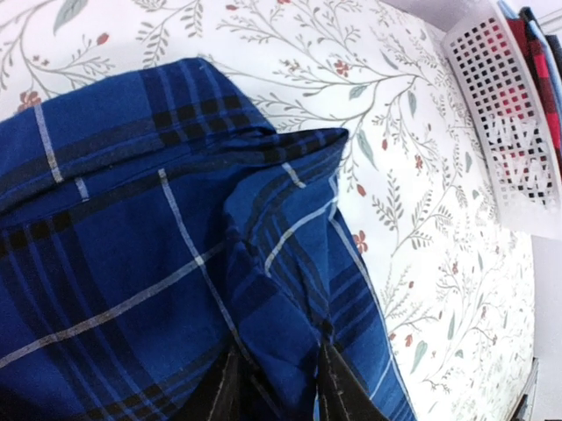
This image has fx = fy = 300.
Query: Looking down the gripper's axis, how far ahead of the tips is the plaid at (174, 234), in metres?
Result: 0.037 metres.
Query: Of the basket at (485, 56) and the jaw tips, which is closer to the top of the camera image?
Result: The basket at (485, 56).
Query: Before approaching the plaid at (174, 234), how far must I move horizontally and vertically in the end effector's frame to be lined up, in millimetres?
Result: 43 millimetres to the left, then 27 millimetres up.
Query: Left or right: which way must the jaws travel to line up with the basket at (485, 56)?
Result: Right.
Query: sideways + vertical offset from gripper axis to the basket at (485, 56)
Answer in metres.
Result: 0.243 metres to the right, then 0.133 metres up.
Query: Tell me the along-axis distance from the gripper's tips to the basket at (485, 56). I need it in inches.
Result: 10.0 inches.
